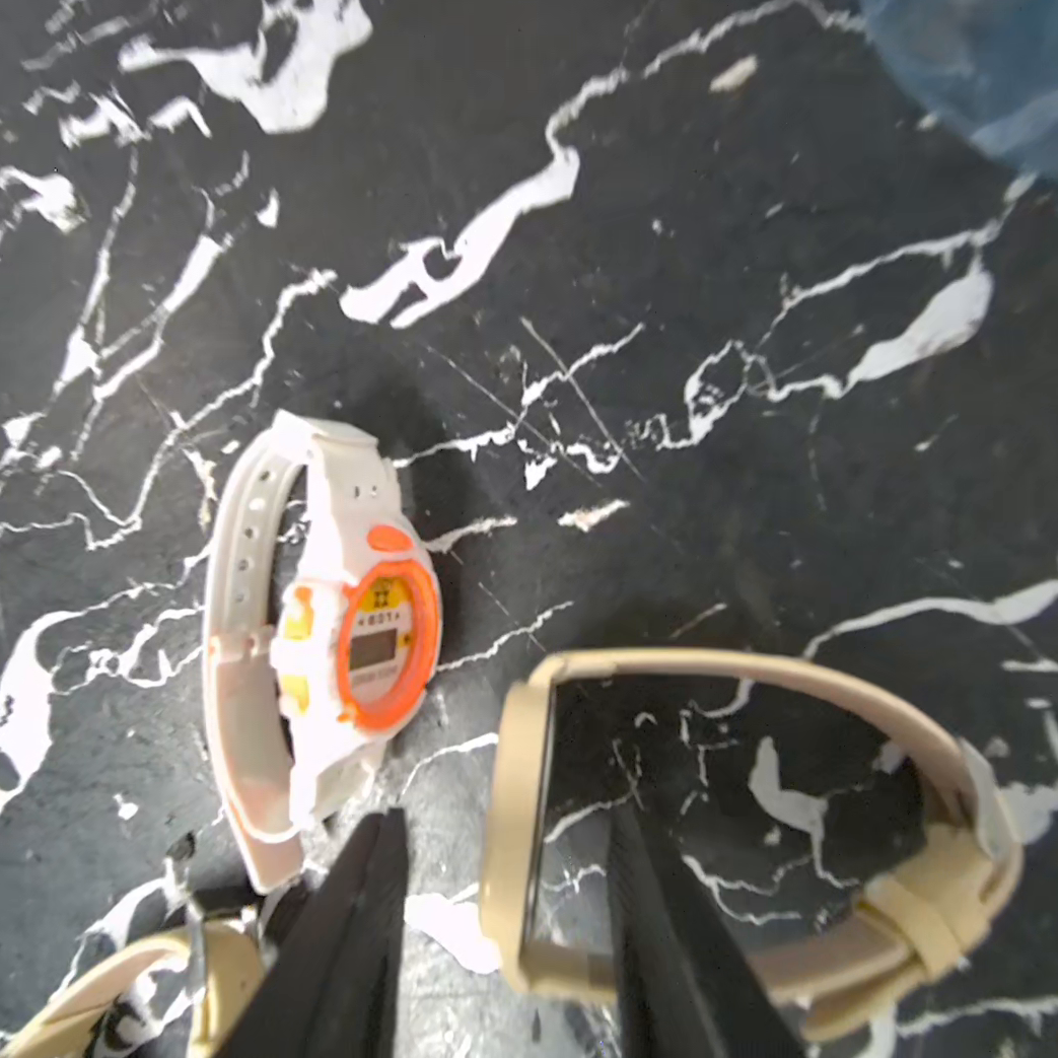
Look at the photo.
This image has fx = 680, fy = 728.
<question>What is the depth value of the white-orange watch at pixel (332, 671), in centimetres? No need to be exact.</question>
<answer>~10 cm</answer>
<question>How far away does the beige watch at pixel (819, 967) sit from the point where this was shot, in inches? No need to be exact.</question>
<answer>~4 in</answer>
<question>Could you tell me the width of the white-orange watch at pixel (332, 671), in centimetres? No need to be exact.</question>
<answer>~4 cm</answer>
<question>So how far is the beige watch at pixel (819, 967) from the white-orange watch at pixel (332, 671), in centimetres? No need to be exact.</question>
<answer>~8 cm</answer>
